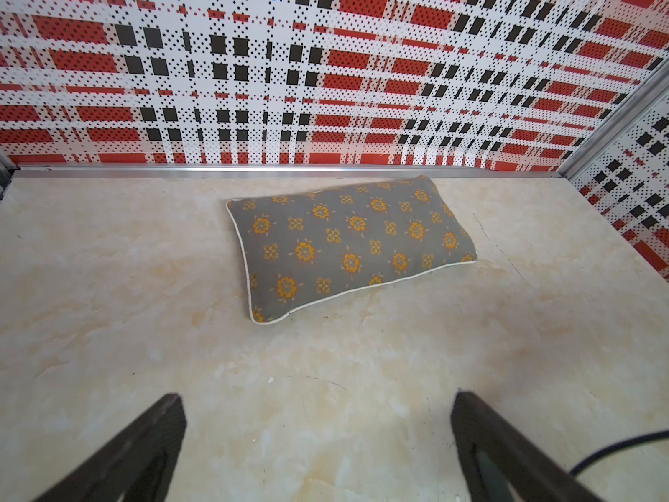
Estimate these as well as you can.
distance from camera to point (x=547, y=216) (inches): 24.9
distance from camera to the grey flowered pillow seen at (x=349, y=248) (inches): 14.7
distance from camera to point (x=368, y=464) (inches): 11.6
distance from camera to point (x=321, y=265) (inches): 13.9
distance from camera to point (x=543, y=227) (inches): 23.9
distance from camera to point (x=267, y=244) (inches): 13.9
